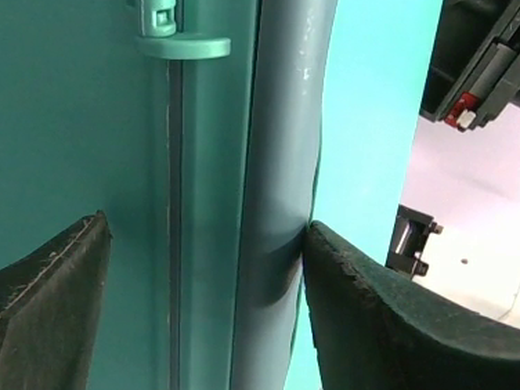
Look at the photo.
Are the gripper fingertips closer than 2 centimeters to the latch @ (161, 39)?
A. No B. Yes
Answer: A
